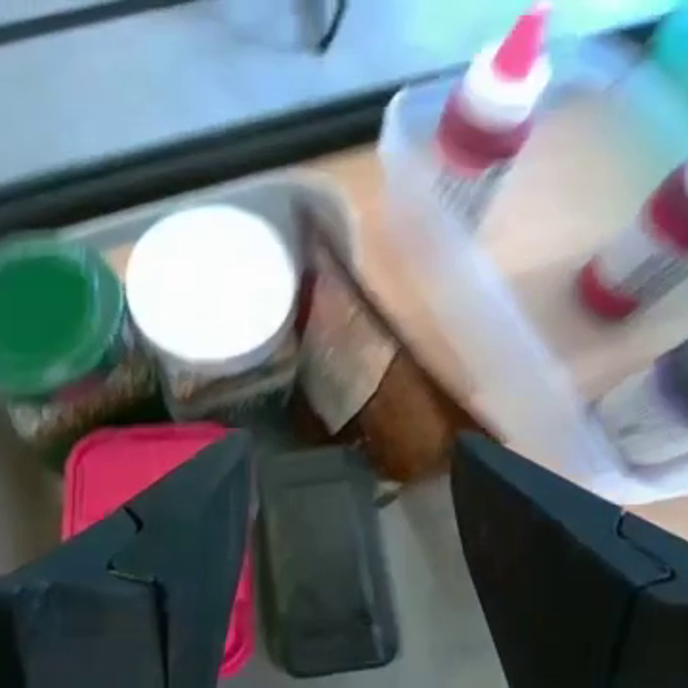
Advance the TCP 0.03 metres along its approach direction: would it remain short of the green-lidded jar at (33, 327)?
yes
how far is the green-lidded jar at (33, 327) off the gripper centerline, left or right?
left: 0.074 metres
